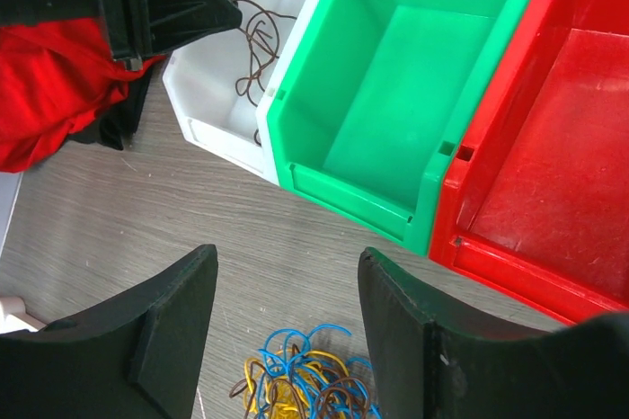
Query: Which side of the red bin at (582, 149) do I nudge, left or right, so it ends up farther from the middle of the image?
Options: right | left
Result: left
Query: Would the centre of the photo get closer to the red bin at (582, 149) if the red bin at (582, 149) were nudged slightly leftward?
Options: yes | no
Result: yes
